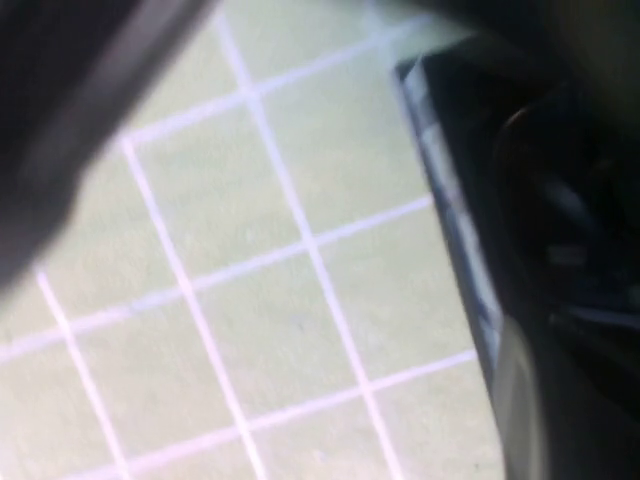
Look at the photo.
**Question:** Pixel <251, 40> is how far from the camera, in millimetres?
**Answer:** 174 mm.

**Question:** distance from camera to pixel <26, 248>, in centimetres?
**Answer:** 18.5 cm.

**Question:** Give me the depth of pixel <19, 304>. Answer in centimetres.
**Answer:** 18.7 cm.

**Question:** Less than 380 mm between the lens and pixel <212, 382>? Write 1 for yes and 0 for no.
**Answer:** 1

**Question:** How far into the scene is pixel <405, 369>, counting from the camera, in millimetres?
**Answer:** 181 mm.

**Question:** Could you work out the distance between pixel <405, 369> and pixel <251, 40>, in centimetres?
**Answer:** 10.6 cm.

